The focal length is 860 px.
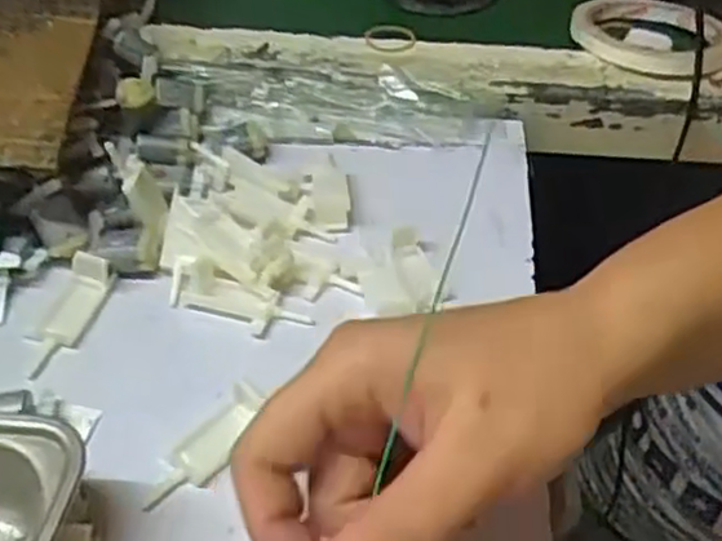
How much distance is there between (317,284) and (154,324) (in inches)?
2.94

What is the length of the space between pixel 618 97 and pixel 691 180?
8.4 cm

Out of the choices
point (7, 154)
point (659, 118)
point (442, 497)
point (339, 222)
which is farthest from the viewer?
point (659, 118)

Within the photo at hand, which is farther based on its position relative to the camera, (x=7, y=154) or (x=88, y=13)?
(x=88, y=13)

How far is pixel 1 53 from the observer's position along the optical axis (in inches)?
16.43

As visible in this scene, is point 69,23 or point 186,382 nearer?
point 186,382

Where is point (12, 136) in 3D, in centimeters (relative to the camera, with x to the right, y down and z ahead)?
(-14.9, -5.8, 37.7)

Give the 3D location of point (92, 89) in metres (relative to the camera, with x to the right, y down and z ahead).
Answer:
(-0.135, -0.091, 0.440)

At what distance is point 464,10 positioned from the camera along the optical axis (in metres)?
0.559

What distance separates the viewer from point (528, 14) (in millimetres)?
570

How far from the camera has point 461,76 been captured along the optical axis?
0.489 meters

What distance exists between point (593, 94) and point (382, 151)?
12.8cm

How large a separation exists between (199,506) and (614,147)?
12.59 inches

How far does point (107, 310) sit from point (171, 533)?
11.5 cm

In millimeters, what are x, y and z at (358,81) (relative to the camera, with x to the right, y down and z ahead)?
(-1, -107, 486)

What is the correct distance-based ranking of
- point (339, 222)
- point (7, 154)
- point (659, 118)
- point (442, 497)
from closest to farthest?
point (442, 497) < point (7, 154) < point (339, 222) < point (659, 118)

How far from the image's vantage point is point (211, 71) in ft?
1.620

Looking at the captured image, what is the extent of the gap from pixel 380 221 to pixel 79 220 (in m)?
0.142

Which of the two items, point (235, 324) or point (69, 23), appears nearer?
point (235, 324)

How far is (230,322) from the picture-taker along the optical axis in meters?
0.391

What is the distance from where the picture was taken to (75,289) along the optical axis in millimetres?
403

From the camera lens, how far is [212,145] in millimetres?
441

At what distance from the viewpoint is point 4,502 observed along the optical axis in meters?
0.315
